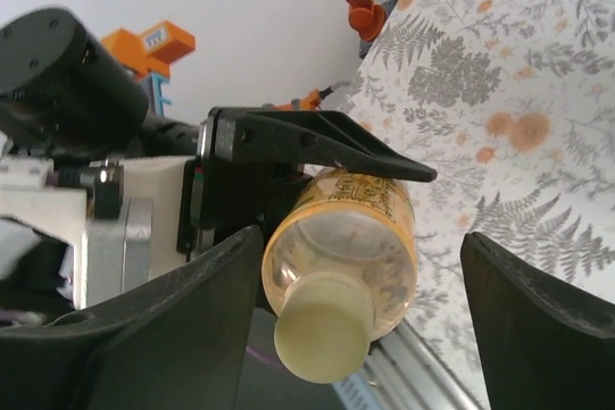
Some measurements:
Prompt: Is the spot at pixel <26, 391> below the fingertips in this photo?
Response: yes

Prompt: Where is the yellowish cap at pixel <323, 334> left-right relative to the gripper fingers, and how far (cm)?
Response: left by 1.1 cm

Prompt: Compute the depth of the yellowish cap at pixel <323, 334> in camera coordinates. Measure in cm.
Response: about 13.4 cm

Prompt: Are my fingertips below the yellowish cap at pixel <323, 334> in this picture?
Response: no

